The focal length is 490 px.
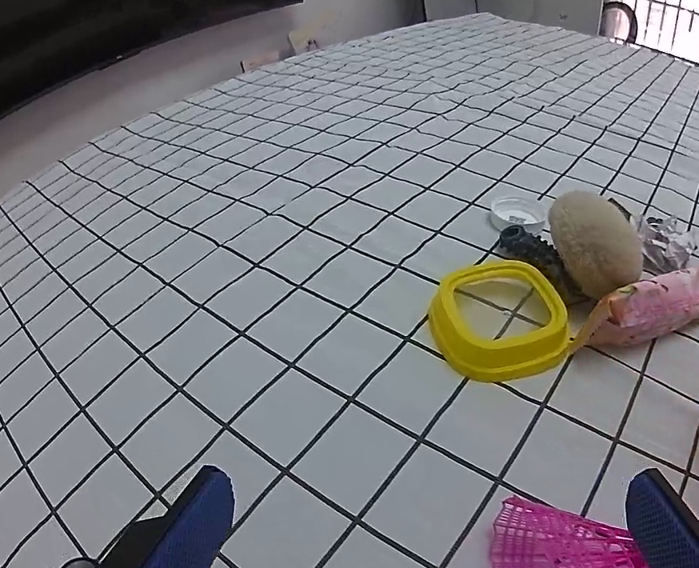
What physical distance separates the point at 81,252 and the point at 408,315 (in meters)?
0.27

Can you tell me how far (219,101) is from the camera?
0.61 metres

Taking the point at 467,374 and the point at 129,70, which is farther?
the point at 129,70

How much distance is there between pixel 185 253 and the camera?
33.6cm

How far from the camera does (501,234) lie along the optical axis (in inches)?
12.03

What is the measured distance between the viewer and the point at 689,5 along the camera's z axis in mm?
2657

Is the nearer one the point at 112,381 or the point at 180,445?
the point at 180,445

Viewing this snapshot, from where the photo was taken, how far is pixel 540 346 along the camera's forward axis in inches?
8.80

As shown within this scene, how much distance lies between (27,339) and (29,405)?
0.06m

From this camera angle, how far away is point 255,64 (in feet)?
5.26

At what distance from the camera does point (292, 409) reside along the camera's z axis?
0.746ft

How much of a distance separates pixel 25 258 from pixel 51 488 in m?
0.25

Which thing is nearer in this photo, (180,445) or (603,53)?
(180,445)

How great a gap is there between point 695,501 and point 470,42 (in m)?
0.85

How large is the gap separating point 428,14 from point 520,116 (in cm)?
180.9

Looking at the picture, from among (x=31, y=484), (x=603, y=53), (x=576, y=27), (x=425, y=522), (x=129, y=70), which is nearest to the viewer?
(x=425, y=522)

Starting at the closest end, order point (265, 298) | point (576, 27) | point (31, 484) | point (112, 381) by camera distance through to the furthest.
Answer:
point (31, 484) → point (112, 381) → point (265, 298) → point (576, 27)

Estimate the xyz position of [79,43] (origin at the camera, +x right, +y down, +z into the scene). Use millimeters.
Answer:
(-747, -651, 1060)

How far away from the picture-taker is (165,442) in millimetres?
218

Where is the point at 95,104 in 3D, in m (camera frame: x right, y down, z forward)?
(-0.754, -0.530, 1.229)

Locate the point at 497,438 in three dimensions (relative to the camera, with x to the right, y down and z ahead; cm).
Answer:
(6.5, 6.9, 20.4)

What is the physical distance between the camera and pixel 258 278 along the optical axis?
0.31m

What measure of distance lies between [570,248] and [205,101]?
0.55m
